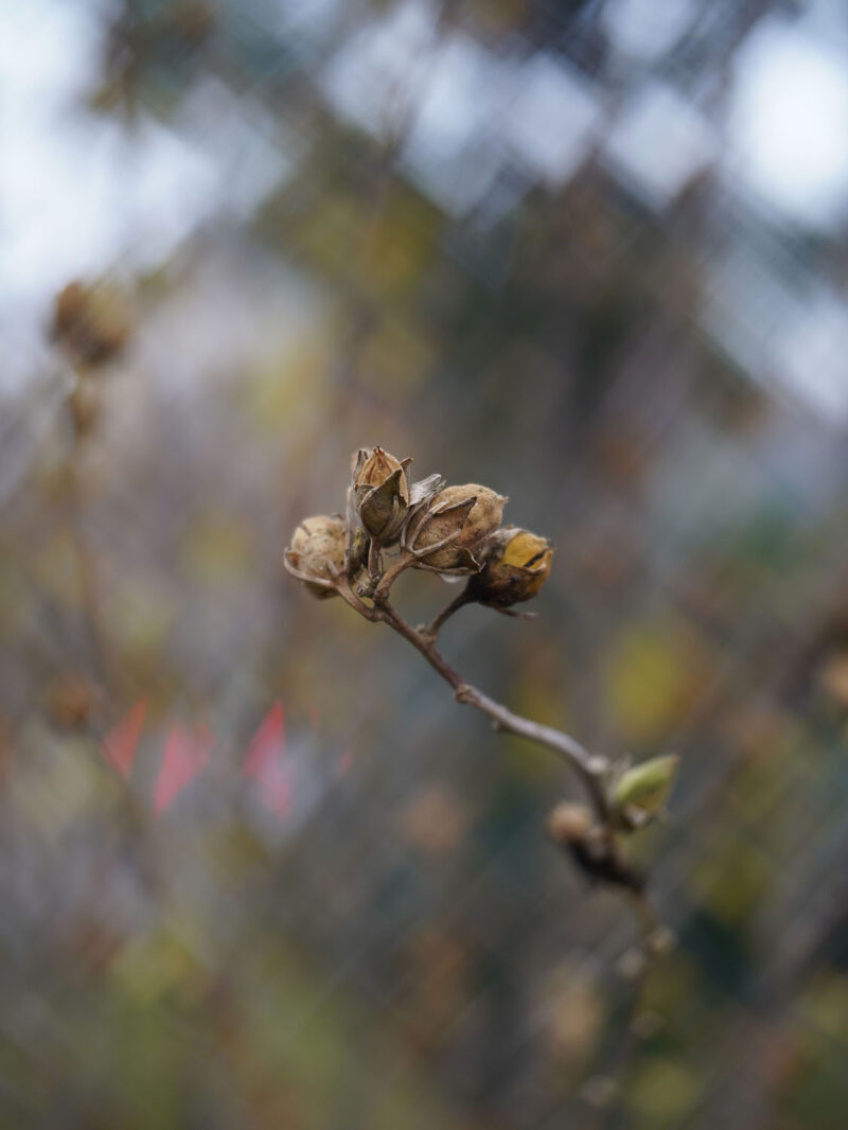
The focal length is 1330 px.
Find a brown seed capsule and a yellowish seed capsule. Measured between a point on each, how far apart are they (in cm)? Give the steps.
Brown seed capsule: pixel (455, 528), depth ~ 25.9 cm
Yellowish seed capsule: pixel (511, 567), depth ~ 26.2 cm
Difference in the image plane ~ 1.4 cm
Depth difference = 26.2 - 25.9 = 0.3 cm
Straight-line distance = sqrt(difference in the image plane**2 + depth difference**2) = sqrt(1.4**2 + 0.3**2) = 1.4 cm
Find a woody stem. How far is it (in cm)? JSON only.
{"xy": [506, 714], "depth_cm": 25.0}
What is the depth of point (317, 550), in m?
0.264
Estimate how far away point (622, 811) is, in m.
0.276
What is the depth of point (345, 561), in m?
0.266
